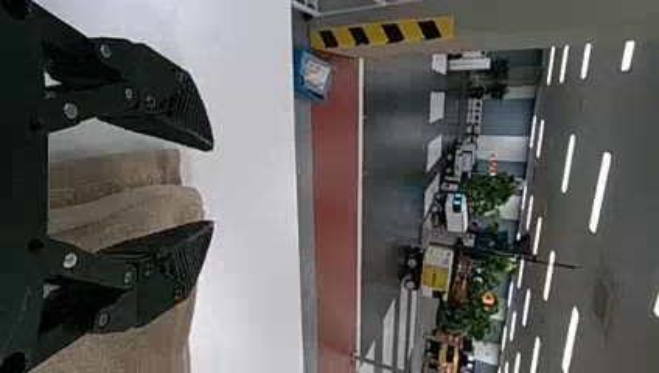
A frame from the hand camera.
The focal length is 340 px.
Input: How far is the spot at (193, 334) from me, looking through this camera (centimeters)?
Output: I'd say 26.8 cm.
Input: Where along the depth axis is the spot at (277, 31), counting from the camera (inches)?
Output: Maybe 12.9 in.
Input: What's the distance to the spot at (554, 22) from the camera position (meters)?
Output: The depth is 1.465 m.
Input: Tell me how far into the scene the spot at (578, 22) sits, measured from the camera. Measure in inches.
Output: Estimated at 56.8 in.
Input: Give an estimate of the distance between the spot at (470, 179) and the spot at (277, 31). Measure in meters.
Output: 9.375 m or so.
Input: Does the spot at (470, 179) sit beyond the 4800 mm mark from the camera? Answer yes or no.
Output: yes
